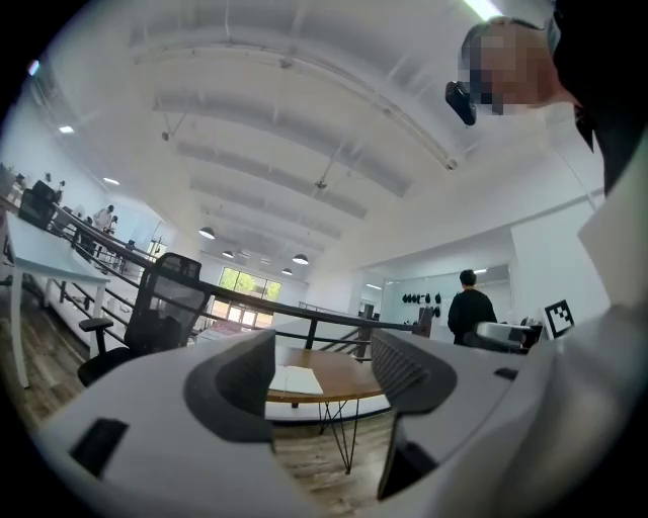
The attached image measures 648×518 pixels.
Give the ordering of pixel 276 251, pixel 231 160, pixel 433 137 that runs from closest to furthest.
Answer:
pixel 433 137 → pixel 231 160 → pixel 276 251

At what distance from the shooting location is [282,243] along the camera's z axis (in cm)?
603.3

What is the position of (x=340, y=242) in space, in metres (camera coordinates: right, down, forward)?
(0.564, -0.515, 5.213)

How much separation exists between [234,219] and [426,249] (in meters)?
5.727

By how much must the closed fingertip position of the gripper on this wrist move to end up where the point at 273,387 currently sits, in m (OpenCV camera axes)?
(-0.192, 0.427, 0.333)

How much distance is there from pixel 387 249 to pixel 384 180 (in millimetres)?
1400

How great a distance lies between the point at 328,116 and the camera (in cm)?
188.2

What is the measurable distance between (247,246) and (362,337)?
516.7cm

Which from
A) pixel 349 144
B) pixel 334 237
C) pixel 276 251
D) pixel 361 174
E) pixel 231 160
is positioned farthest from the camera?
pixel 276 251

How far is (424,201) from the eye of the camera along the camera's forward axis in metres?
2.372

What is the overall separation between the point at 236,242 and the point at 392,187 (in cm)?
560.7

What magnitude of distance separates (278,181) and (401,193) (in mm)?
2834

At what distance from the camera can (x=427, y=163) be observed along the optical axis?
211.5 centimetres

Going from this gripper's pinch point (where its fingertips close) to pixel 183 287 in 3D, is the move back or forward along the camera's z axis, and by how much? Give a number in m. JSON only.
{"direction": "forward", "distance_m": 0.682}

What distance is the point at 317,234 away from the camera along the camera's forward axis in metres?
5.374

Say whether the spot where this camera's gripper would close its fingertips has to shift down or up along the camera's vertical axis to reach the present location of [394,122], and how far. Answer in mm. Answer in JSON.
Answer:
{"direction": "up", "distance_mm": 1803}

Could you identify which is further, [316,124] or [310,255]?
[310,255]

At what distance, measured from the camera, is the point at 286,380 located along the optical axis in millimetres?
516

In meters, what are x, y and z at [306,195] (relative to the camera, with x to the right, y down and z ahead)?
(-0.454, -1.555, 3.687)

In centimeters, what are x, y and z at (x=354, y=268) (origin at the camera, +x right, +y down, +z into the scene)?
(80.7, 30.2, 397.8)

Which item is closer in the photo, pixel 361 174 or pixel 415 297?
pixel 361 174

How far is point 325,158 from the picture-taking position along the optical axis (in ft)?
8.200

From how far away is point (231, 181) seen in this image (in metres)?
3.704

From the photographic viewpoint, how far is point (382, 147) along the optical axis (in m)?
2.171

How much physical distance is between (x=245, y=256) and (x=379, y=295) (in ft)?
17.033

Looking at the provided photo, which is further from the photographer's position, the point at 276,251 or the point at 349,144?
the point at 276,251

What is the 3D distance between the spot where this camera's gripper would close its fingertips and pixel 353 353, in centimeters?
337.2
